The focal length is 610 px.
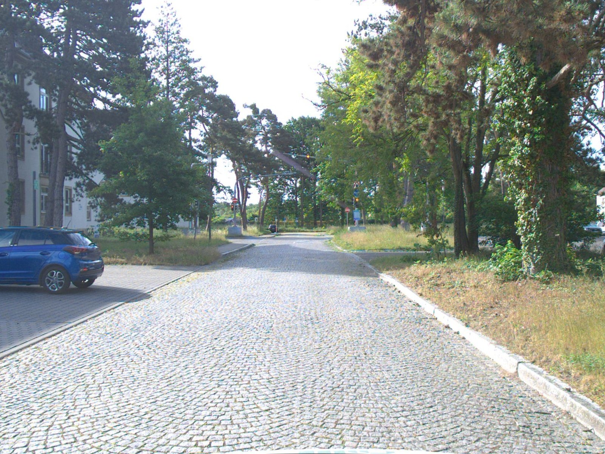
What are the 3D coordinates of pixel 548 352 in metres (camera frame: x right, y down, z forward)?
(2.62, 1.28, 6.48)

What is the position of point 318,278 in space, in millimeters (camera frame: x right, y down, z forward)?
(462, 1395, 17278)

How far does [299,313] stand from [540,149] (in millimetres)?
5320

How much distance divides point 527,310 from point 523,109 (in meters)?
4.79

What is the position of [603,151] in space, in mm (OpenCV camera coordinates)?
(8916, -2140, 17883)

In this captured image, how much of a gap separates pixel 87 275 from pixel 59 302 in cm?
133

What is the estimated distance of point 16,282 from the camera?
13989 millimetres

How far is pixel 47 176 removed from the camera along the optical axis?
44.8 metres

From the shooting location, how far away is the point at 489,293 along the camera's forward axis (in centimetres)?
1045

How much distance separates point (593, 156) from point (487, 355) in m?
13.1

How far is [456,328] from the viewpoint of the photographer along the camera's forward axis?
9222mm

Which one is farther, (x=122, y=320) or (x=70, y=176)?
(x=70, y=176)

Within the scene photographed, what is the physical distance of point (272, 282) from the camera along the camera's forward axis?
52.6 feet

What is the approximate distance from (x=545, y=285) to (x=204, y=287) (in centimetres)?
838

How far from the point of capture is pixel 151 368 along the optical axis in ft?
21.9

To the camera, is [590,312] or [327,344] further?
[327,344]

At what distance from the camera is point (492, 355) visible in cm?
740

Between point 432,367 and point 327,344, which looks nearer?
point 432,367

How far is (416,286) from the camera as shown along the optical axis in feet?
44.1

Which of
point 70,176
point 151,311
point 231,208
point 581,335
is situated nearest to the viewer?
point 581,335

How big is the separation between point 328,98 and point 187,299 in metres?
13.2

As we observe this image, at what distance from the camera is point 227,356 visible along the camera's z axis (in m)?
7.13

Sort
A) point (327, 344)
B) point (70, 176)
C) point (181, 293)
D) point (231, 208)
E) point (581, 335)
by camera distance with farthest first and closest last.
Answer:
point (231, 208) > point (70, 176) > point (181, 293) > point (327, 344) > point (581, 335)
